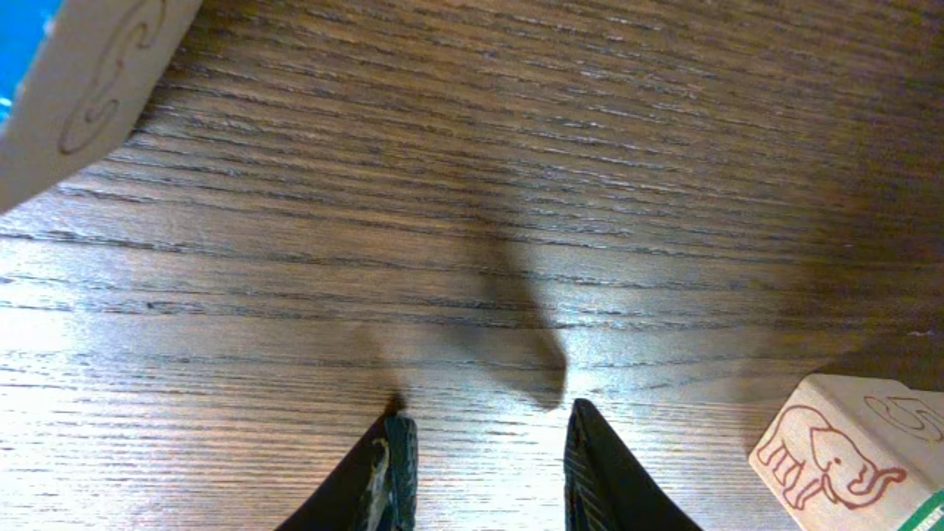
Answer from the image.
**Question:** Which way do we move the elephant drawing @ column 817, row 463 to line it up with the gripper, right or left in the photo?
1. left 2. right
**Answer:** 1

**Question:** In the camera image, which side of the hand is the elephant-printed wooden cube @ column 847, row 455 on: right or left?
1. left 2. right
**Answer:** 2

